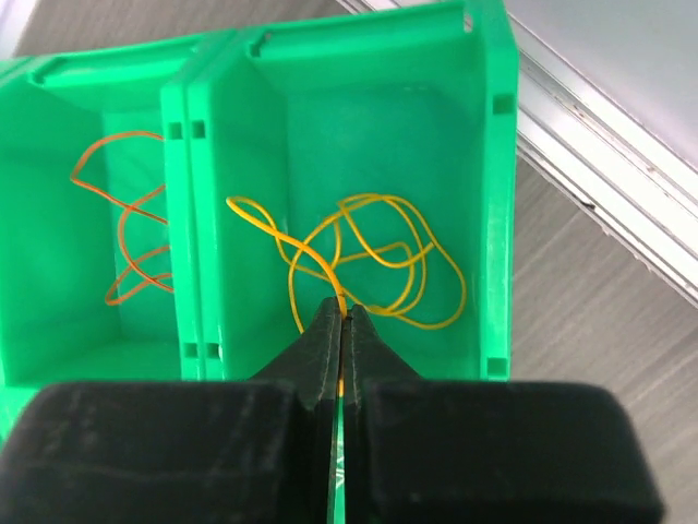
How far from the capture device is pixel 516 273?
0.743ft

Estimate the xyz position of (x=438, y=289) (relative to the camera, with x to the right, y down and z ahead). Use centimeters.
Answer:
(4.7, 1.5, 22.8)

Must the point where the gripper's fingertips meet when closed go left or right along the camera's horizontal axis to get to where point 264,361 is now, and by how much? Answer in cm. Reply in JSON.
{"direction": "left", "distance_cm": 3.9}

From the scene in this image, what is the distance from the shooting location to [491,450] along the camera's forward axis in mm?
31

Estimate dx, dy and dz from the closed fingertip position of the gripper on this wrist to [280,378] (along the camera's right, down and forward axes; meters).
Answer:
(-0.011, 0.005, -0.066)

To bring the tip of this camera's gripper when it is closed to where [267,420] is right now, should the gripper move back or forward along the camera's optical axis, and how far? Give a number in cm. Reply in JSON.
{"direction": "back", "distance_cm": 10.9}

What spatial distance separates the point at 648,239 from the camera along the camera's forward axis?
215mm

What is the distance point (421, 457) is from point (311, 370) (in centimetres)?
5.6

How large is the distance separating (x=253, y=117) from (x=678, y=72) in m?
0.220

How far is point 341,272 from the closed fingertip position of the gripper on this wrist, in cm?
9.0

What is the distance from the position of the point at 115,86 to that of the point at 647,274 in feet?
0.936

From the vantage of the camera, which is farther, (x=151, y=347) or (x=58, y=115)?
(x=151, y=347)

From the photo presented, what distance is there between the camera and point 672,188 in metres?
0.225

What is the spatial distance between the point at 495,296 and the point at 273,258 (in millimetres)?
116

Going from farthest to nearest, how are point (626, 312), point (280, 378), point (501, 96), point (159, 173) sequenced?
point (159, 173) → point (626, 312) → point (501, 96) → point (280, 378)

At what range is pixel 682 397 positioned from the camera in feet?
0.710

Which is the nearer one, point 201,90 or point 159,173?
point 201,90

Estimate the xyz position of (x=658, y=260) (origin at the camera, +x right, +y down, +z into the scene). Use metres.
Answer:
(0.154, -0.001, 0.211)

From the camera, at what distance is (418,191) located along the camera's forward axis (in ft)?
0.731

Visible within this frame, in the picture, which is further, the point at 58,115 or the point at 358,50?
the point at 58,115

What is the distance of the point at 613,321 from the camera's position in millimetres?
218

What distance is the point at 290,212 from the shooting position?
240 millimetres

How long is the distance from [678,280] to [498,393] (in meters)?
0.232

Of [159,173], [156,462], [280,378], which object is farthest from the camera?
[159,173]

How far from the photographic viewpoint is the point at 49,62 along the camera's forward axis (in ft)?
0.725

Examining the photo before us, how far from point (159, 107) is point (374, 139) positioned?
126mm

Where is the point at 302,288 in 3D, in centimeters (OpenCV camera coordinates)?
(-2.7, 1.5, 24.4)
